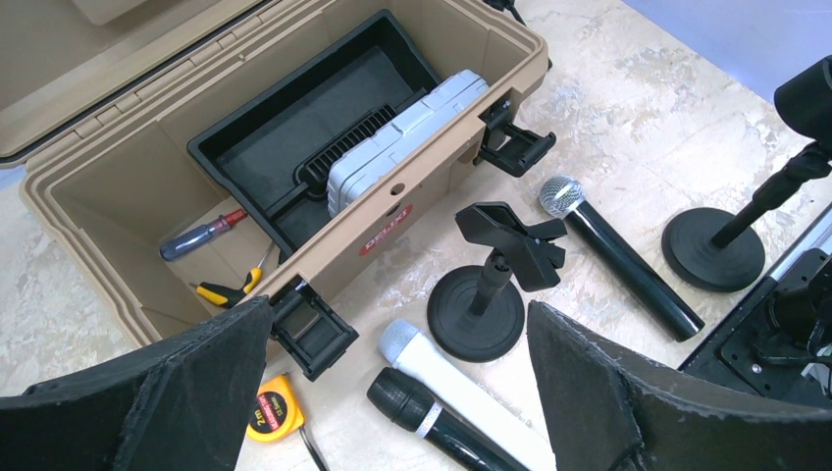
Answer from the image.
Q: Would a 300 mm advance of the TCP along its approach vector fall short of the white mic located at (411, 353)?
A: no
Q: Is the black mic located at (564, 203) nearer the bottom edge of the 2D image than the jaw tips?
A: no
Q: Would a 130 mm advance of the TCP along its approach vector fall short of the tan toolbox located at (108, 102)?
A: yes
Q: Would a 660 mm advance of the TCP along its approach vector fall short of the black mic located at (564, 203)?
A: no
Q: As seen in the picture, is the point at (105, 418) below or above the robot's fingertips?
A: below
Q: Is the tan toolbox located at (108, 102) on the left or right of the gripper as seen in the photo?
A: left
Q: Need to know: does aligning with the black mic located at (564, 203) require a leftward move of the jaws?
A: no
